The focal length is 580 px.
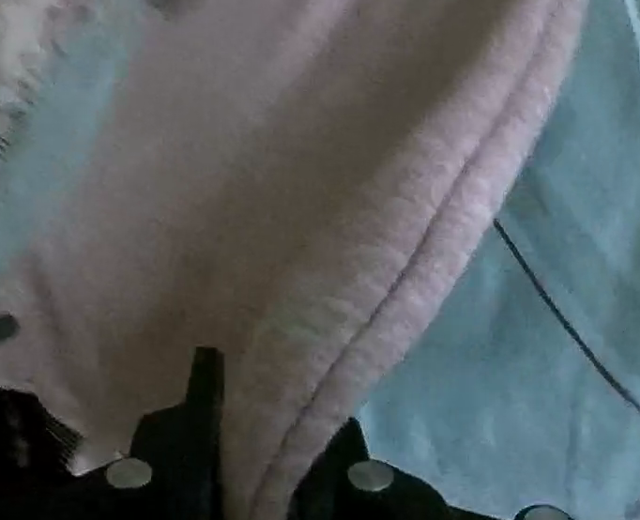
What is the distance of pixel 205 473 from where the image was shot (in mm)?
84

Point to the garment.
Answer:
[343, 85]

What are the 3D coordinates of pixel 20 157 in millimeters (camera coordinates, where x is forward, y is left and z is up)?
(655, 379, 128)

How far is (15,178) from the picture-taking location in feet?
2.060

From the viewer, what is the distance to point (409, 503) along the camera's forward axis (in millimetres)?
80

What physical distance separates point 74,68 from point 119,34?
10.9 centimetres

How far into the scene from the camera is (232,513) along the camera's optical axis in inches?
3.32

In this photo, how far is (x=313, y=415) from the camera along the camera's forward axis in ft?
0.290

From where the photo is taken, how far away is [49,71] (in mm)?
753

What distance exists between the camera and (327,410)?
89mm

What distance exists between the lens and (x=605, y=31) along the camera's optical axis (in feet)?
0.514

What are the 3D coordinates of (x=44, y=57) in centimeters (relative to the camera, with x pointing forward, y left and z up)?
(74.9, 40.4, 29.9)
